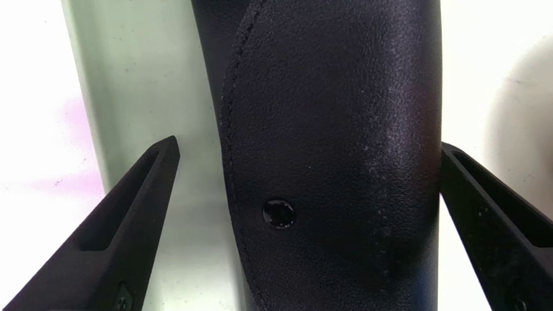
**Question:** What's the camera's distance to the long black folded fabric pouch at pixel (330, 142)? Use inches. Digits only.
**Answer:** 3.7

**Question:** Between the spot at (132, 63) and the spot at (339, 182), which is further from where the shot was taken?
**Answer:** spot at (132, 63)

**Question:** the depth at the spot at (481, 218)? Use inches. Digits only.
**Answer:** 3.5

**Question:** closer to camera: the spot at (209, 134) or the spot at (319, 82)?
**Answer:** spot at (319, 82)

**Question:** Looking at this photo, what's the depth of the spot at (381, 204)? Use inches. Digits only.
**Answer:** 3.7

**Question:** So how far away from us is the spot at (114, 287) in this picture? Use inches. Digits only.
**Answer:** 2.8

**Question:** I need the actual distance from the spot at (114, 287) to the long black folded fabric pouch at pixel (330, 142), not the on-screen one. Use inches. Digits only.
**Answer:** 2.5

